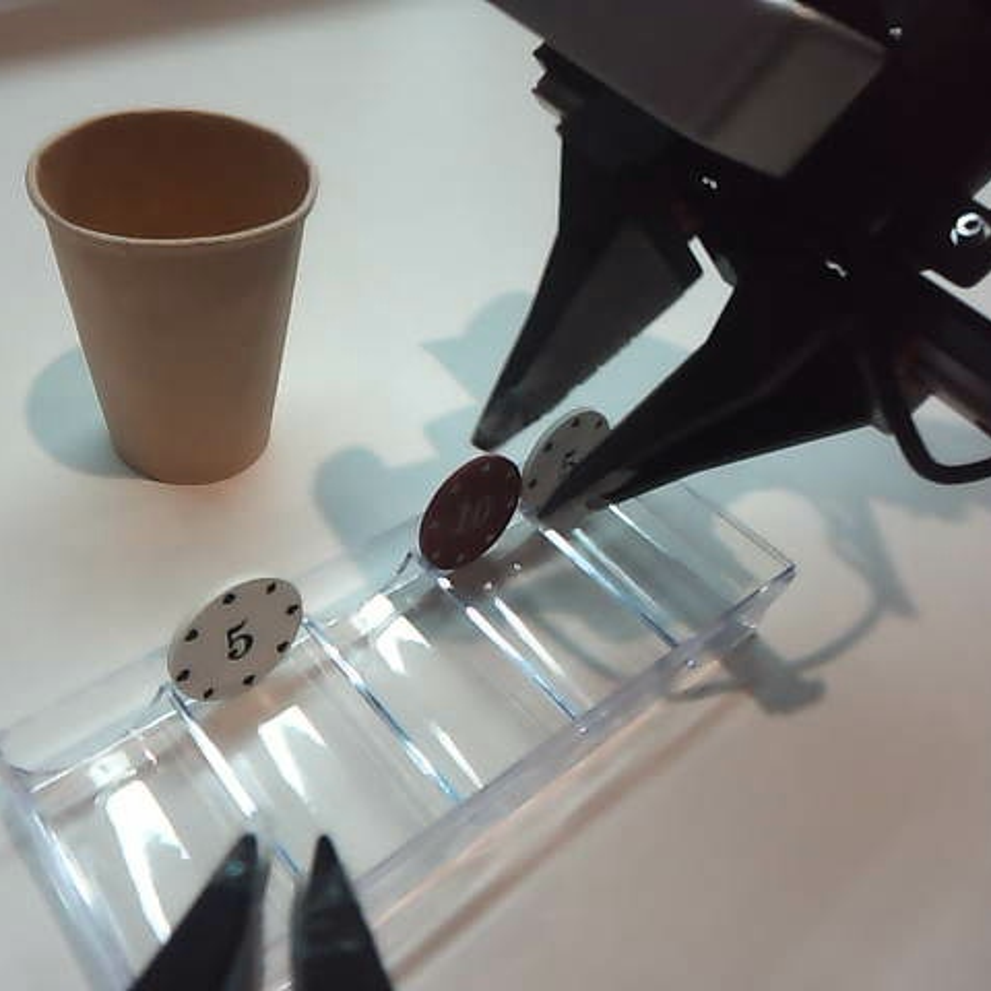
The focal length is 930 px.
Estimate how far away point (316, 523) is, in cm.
29.0
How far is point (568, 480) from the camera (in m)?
0.28
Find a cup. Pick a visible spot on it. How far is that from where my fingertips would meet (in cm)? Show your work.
Where the fingertips would meet: at (283, 873), depth ≈ 9.5 cm
Cup: at (176, 211), depth ≈ 28.5 cm
Forward = object depth − fingertip depth = 28.5 − 9.5 = 19.0 cm
Right of the fingertips ≈ -5.1 cm
Down from the fingertips ≈ -12.5 cm
Straight-line distance = √(forward² + right² + down²) = √(19.0² + (-5.1)² + (-12.5)²) = 23.3 cm
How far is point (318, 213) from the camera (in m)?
0.42
